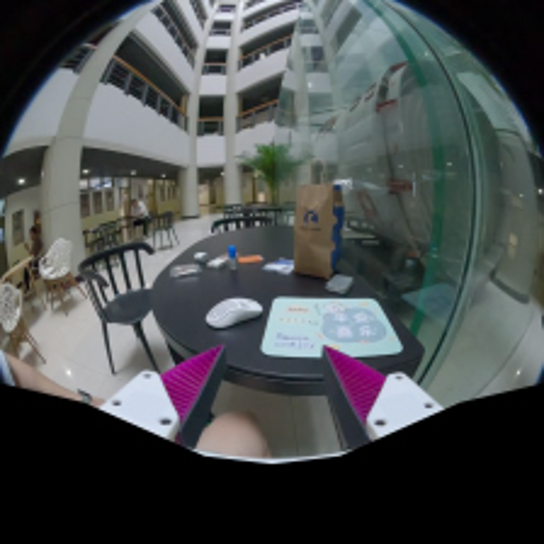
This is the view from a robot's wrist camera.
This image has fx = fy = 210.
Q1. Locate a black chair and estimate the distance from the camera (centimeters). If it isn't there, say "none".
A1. (127, 307), 104.3 centimeters

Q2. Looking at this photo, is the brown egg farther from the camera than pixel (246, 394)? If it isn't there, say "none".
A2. none

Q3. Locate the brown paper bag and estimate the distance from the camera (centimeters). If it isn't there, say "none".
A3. (319, 231), 60.9 centimeters

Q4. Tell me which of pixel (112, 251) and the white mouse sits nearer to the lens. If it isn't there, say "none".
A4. white mouse

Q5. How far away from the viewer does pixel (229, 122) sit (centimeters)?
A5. 604.9

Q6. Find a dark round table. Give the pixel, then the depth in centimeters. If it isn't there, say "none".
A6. (200, 280), 66.1 centimeters

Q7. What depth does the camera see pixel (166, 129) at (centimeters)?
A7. 491.7

